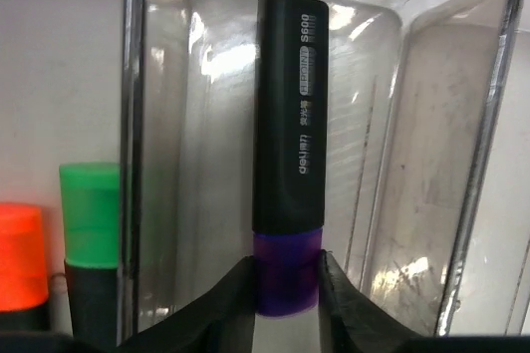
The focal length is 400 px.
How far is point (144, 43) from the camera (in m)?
0.125
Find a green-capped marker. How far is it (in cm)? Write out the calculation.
Location: (90, 184)
Edges: (66, 255), (118, 255)
Apparent size = 118 - 66 = 52 px
Physical size: about 1.6 cm
Distance from the camera = focal length * physical size / apparent size = 400 * 1.6 / 52 = 12.3 cm
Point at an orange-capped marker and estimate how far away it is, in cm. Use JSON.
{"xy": [14, 286], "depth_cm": 12.4}
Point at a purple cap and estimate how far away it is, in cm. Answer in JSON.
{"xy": [286, 258], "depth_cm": 13.0}
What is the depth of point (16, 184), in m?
0.132
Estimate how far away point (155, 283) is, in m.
0.143
